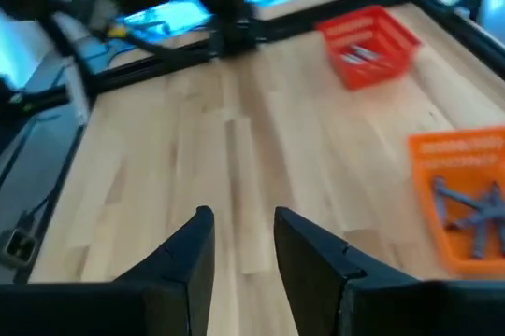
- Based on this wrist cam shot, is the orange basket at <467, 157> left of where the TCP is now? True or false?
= false
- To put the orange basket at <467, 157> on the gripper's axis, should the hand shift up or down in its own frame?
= down
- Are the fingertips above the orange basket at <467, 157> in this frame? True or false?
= false
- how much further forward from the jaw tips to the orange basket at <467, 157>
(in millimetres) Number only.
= 231
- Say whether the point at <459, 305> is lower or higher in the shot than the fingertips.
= lower
